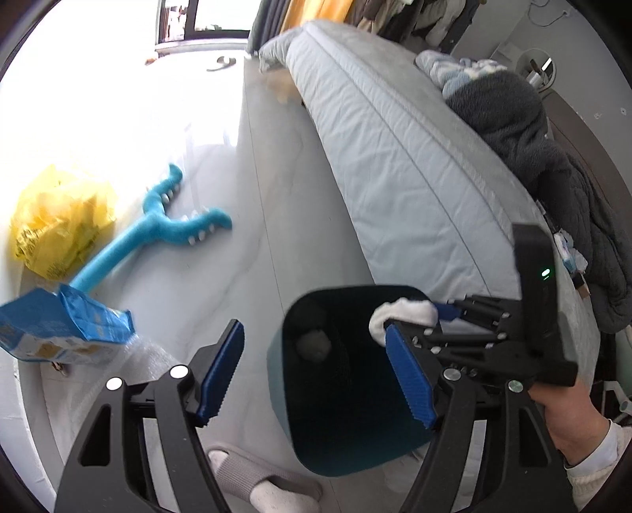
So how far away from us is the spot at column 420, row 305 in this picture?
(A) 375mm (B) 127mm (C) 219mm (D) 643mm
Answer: C
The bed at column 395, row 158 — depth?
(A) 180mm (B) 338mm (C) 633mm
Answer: B
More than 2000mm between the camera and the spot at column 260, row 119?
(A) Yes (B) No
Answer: B
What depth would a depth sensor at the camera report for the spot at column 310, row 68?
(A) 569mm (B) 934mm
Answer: A
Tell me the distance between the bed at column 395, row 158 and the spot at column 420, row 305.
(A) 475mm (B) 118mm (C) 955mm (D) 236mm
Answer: D
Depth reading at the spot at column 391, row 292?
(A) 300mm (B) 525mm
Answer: A
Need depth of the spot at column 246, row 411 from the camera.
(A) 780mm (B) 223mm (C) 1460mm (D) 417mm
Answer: D
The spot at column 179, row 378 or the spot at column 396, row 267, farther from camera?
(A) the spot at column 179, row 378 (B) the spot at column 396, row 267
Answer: B
